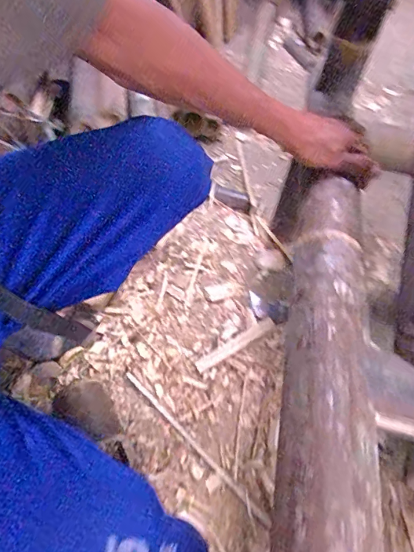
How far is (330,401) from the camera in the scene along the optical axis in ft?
1.05

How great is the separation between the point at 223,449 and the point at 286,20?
1.45 metres

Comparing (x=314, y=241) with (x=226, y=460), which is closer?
(x=314, y=241)

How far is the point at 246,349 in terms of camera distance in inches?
29.34

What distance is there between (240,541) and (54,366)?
0.38 meters

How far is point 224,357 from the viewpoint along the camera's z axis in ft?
2.41

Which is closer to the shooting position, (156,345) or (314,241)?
(314,241)

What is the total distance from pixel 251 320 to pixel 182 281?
0.523ft

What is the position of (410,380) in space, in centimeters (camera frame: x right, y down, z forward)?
(17.0, 8.7, 35.0)

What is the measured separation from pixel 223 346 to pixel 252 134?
0.62 metres

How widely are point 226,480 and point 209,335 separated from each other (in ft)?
0.77

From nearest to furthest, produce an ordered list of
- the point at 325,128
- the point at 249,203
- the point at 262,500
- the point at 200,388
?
the point at 325,128
the point at 262,500
the point at 200,388
the point at 249,203

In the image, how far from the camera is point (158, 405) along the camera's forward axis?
0.68m

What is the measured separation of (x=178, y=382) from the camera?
706 millimetres

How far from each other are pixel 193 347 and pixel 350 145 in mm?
432

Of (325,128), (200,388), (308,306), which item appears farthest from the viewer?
(200,388)

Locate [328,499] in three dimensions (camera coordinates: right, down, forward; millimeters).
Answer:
(83, 151, 292)

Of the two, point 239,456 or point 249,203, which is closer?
point 239,456

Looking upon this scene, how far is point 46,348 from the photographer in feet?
2.33

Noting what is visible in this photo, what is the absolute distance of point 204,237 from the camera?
35.31 inches

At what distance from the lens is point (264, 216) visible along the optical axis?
0.93 m

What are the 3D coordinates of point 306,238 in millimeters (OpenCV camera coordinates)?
(108, -41, 442)

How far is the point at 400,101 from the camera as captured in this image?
0.70 metres
